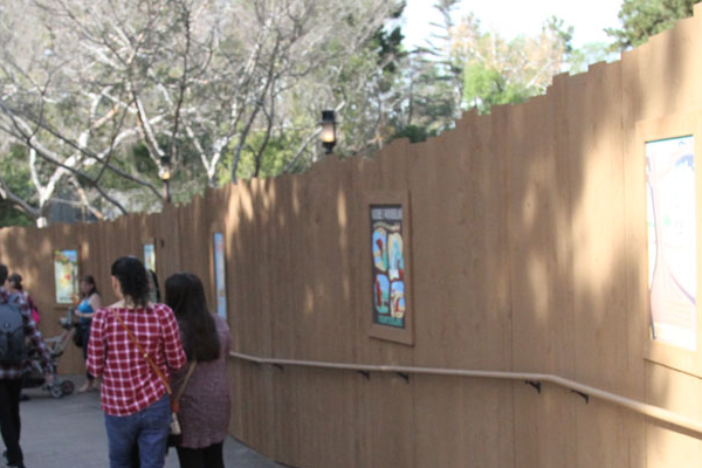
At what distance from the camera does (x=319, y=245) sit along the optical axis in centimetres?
1062

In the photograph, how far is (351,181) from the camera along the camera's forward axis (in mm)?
9993

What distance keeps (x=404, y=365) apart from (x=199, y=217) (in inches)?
237

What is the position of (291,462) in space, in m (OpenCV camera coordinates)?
(-0.55, 2.11, 11.61)

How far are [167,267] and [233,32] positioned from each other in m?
18.1

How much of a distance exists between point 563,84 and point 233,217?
6.56m

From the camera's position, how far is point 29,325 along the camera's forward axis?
13.3m

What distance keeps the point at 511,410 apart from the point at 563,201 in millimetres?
1487

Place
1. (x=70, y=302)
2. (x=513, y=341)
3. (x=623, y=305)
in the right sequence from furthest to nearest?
(x=70, y=302), (x=513, y=341), (x=623, y=305)

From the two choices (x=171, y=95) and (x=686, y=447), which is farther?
(x=171, y=95)

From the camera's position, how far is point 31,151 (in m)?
44.2

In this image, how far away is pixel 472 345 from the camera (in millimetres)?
8205

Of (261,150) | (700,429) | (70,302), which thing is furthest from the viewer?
(261,150)

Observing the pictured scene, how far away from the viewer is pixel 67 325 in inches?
800

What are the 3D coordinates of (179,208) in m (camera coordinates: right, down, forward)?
(-2.15, -0.32, 15.82)

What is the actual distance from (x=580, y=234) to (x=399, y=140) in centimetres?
251

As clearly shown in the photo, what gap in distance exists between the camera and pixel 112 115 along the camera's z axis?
4019 centimetres

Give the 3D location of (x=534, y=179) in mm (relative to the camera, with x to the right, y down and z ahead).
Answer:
(1054, -312, 7347)

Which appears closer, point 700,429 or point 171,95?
point 700,429

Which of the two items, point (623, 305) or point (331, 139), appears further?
point (331, 139)

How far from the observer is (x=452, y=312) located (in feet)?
27.8

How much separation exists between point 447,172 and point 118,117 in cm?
3370

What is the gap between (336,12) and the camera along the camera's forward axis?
34.9 m
